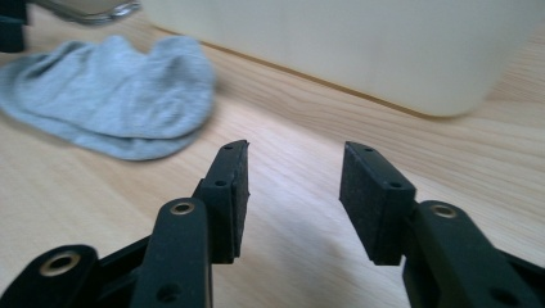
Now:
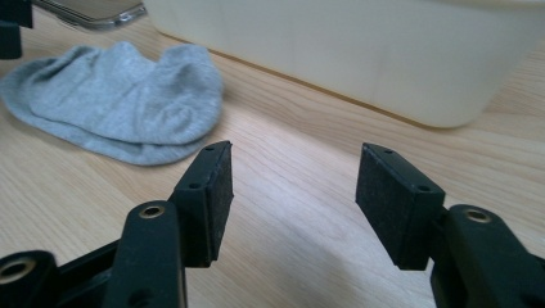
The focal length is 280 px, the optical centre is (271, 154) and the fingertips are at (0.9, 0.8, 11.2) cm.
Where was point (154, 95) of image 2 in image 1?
[145, 89]
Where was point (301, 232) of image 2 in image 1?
[293, 227]
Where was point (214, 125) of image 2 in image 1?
[205, 118]
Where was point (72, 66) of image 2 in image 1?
[64, 61]
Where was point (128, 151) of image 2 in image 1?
[118, 145]
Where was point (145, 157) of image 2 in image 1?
[136, 151]
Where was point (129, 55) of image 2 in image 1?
[120, 49]
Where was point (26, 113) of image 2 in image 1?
[18, 110]
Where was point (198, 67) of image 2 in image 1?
[189, 59]
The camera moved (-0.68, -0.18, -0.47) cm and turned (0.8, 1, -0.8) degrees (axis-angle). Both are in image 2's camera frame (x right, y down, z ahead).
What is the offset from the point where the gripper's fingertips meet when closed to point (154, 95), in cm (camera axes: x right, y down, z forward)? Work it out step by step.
Match in image 1: (145, 89)
Lens distortion: small
With the camera's turn undone = (145, 89) rotated by (-0.8, -1, 0.8) degrees = (140, 91)
Disparity in x = 140 - 154 = -14 px
Pixels from centre = 140 - 271 = -131 px
Depth = (focal length * move right - pixels from centre * move ahead) / disparity = (280 * (-0.68) - (-131) * (-0.47)) / (-14) = (-190.4 - 61.57) / (-14) = -251.97 / (-14) = 18.0 cm
Right of the camera = (x - centre x) * depth / focal length = (154 - 271) * 18.0 / 280 = -7.5 cm
Down from the camera = (y - centre y) * depth / focal length = (95 - 154) * 18.0 / 280 = -3.8 cm
From the fingertips = (right, down, depth) - fingertips = (-7.5, -3.8, 18.0) - (0.9, 0.8, 11.2) = (-8.4, -4.6, 6.8) cm
Between the fingers? no
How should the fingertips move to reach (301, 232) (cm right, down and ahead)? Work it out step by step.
Match in image 1: (293, 227)
Lens distortion: small
With the camera's turn undone = (293, 227) rotated by (-0.8, -1, 0.8) degrees = (287, 231)
Disparity in x = 287 - 301 = -14 px
Pixels from centre = 287 - 271 = 16 px
Depth = (focal length * move right - pixels from centre * move ahead) / disparity = (280 * (-0.68) - 16 * (-0.47)) / (-14) = (-190.4 - (-7.52)) / (-14) = -182.88 / (-14) = 13.1 cm
Right of the camera = (x - centre x) * depth / focal length = (301 - 271) * 13.1 / 280 = 1.4 cm
Down from the camera = (y - centre y) * depth / focal length = (232 - 154) * 13.1 / 280 = 3.6 cm
From the fingertips = (right, down, depth) - fingertips = (1.4, 3.6, 13.1) - (0.9, 0.8, 11.2) = (0.5, 2.8, 1.9) cm
Between the fingers? no
